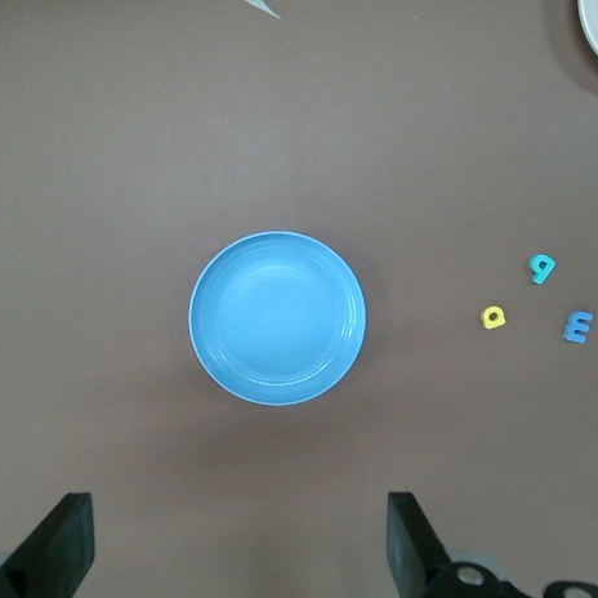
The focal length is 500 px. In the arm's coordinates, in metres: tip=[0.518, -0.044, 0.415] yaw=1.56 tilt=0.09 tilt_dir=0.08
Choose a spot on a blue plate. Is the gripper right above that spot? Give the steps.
Blue plate: pixel (276, 308)
Going straight down, the gripper lands at: (261, 305)
Gap right in the image ≈ 0.017 m
Gap up in the image ≈ -0.004 m
Image right, in the arm's axes = (cos(yaw), sin(yaw)) = (cos(1.56), sin(1.56)) = (0.011, 1.000)
Image up, in the arm's axes = (-sin(yaw), cos(yaw)) = (-1.000, 0.011)
Move = gap right × image right + gap up × image up = 0.017 × (0.011, 1.000) + (-0.004) × (-1.000, 0.011) = (0.004, 0.017) m
New position = tip + move = (0.518, -0.044) + (0.004, 0.017) = (0.522, -0.027) m
Length of the move = √(0.004² + 0.017²) = 0.017 m
Lined up (within 0.02 m)? 0.017 < 0.02, so yes
